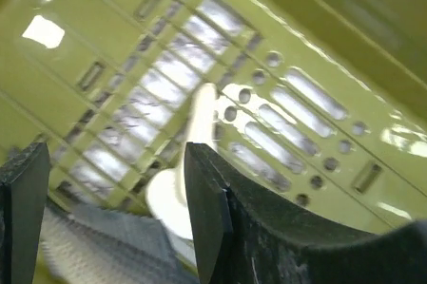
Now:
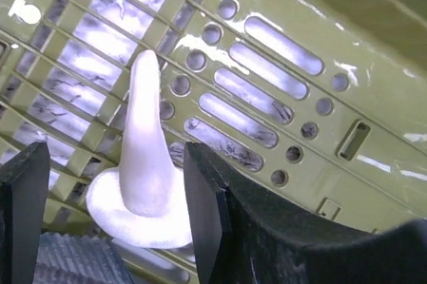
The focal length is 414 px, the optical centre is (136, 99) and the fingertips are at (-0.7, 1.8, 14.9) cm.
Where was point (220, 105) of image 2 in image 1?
[259, 135]
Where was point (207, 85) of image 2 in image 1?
[251, 116]
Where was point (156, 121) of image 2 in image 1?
[208, 139]
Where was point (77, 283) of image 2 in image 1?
[133, 253]
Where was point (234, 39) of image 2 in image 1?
[276, 84]
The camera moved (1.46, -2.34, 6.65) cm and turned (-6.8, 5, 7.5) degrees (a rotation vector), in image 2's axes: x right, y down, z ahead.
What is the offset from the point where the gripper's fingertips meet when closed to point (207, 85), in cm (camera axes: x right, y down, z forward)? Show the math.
In image 1: (251, 116)
Lens distortion: small
With the camera's turn undone = (251, 116) rotated by (6.8, -5, -7.5) degrees = (211, 54)
Parallax in y = 54 - 85 = -31 px
Pixels from centre = 54 - 99 = -45 px
Depth = (focal length × move down - pixels from centre × move ahead) / parallax = (414 × (-2.34) - (-45) × 6.65) / (-31) = (-968.76 - (-299.25)) / (-31) = -669.51 / (-31) = 21.6 cm
Right of the camera = (x - centre x) × depth / focal length = (207 - 136) × 21.6 / 414 = 3.7 cm
Down from the camera = (y - centre y) × depth / focal length = (85 - 99) × 21.6 / 414 = -0.7 cm
Offset = (right, down, depth) - fingertips = (3.7, -0.7, 21.6) - (-0.7, 1.8, 14.9) = (4.4, -2.5, 6.7) cm
Is that point where the fingertips would close? no
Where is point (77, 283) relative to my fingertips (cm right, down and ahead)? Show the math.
In image 1: (133, 253)
Lens distortion: small
With the camera's turn undone = (133, 253) rotated by (6.8, -5, -7.5) degrees = (114, 201)
Parallax in y = 201 - 283 = -82 px
Pixels from centre = 201 - 99 = 102 px
Depth = (focal length × move down - pixels from centre × move ahead) / parallax = (414 × (-2.34) - 102 × 6.65) / (-82) = (-968.76 - 678.3) / (-82) = -1647.06 / (-82) = 20.1 cm
Right of the camera = (x - centre x) × depth / focal length = (77 - 136) × 20.1 / 414 = -2.9 cm
Down from the camera = (y - centre y) × depth / focal length = (283 - 99) × 20.1 / 414 = 8.9 cm
Offset = (right, down, depth) - fingertips = (-2.9, 8.9, 20.1) - (-0.7, 1.8, 14.9) = (-2.2, 7.1, 5.2) cm
Is that point where the fingertips would close? no
